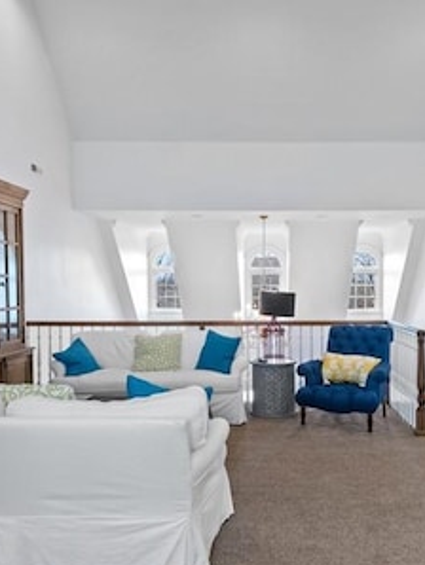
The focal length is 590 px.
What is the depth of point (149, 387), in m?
3.234
